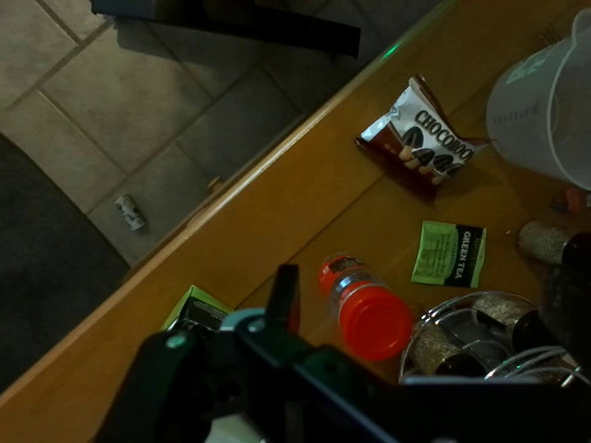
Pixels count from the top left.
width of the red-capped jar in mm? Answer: 49
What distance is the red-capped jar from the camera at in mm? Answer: 332
